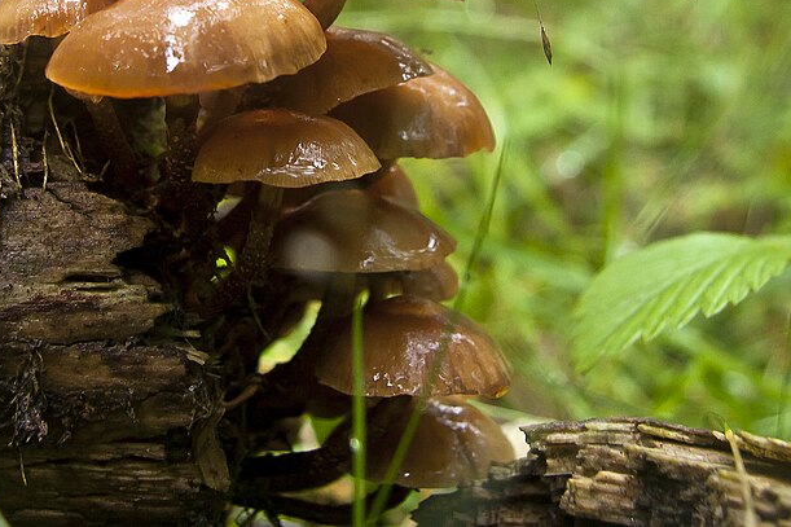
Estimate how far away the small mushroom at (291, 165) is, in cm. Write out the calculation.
Edge pixels: (232, 281), (375, 156)
True size ≈ 3.1 cm
Size in the image = √((375 − 232)² + (281 − 156)²) = 190 px
Focal length ≈ 2220 px
Depth = focal length × true size ÷ size in the image = 2220 × 3.1 ÷ 190 = 36.2 cm
